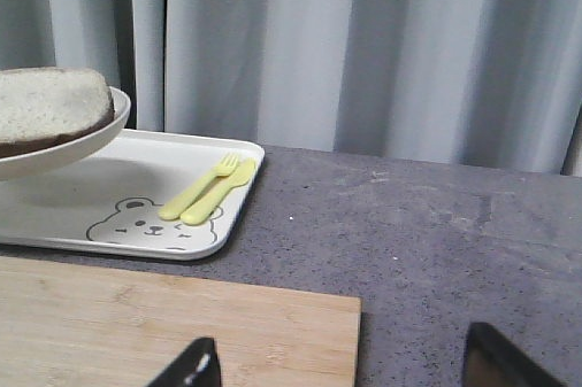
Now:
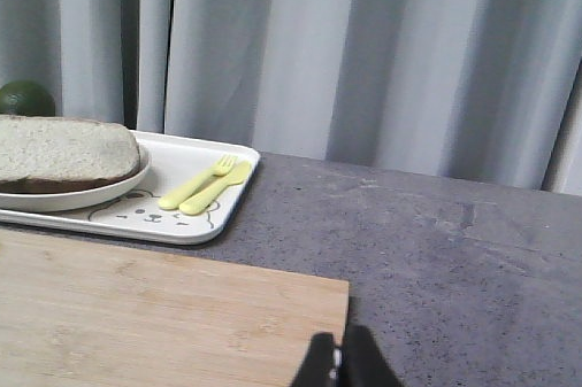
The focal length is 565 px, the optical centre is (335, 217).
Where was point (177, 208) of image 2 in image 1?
[179, 217]
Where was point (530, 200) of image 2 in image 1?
[550, 187]
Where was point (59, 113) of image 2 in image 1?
hidden
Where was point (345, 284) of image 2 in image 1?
[356, 301]
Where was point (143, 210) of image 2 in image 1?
[143, 222]
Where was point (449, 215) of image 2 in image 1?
[465, 209]
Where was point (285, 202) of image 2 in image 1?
[292, 204]
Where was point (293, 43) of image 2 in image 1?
[294, 29]
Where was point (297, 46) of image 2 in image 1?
[298, 32]
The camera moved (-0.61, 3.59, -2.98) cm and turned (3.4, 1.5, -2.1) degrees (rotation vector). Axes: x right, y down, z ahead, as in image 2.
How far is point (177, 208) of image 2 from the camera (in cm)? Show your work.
In image 1: (179, 217)
Lens distortion: small
With the camera's turn undone = (179, 217) rotated by (-3.4, -1.5, 2.1) degrees = (162, 245)
Shift in y = 245 − 208 = 37 px
Pixels from centre = 245 − 217 = 28 px
Depth = (focal length × move down − pixels from centre × move ahead) ÷ shift = (565 × 3.59 − 28 × (-2.98)) ÷ 37 = (2028.35 − (-83.44)) ÷ 37 = 2111.79 ÷ 37 = 57.1 cm
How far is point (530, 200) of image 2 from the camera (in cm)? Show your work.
In image 1: (550, 187)
Lens distortion: small
With the camera's turn undone = (550, 187) rotated by (-3.4, -1.5, 2.1) degrees = (533, 228)
Shift in y = 228 − 200 = 28 px
Pixels from centre = 228 − 217 = 11 px
Depth = (focal length × move down − pixels from centre × move ahead) ÷ shift = (565 × 3.59 − 11 × (-2.98)) ÷ 28 = (2028.35 − (-32.78)) ÷ 28 = 2061.13 ÷ 28 = 73.6 cm
